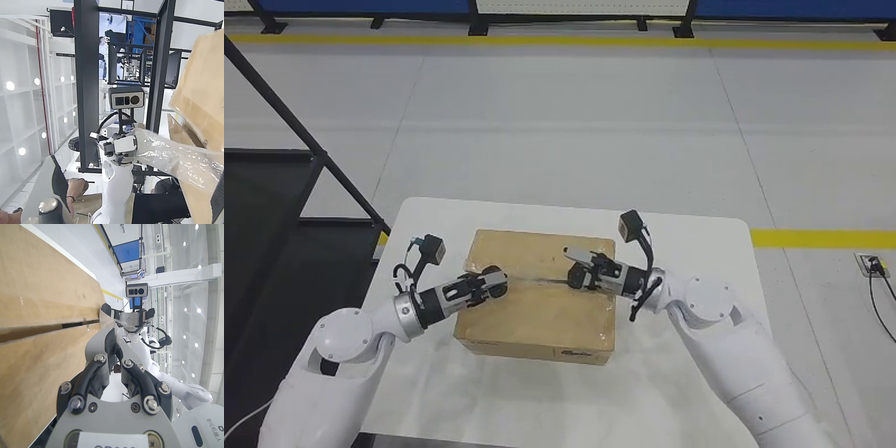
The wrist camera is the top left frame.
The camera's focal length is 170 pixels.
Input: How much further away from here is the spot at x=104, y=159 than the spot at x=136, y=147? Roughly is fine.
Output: 12 cm
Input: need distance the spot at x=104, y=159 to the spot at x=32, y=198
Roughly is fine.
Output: 34 cm
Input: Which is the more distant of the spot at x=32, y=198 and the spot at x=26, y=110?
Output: the spot at x=26, y=110
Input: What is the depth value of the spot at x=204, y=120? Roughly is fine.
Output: 17 cm
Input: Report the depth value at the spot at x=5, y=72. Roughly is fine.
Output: 457 cm
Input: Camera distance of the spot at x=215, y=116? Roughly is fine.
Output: 15 cm
